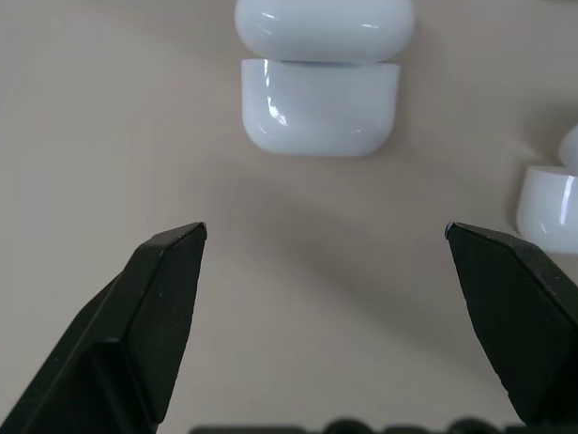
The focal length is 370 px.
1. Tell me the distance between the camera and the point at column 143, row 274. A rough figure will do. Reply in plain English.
In camera coordinates, the point at column 143, row 274 has a depth of 7cm.
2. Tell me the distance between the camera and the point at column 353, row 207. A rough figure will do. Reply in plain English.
In camera coordinates, the point at column 353, row 207 has a depth of 13cm.
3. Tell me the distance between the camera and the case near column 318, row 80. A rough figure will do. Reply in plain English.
In camera coordinates, the case near column 318, row 80 has a depth of 11cm.
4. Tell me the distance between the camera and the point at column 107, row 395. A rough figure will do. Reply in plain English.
In camera coordinates, the point at column 107, row 395 has a depth of 6cm.
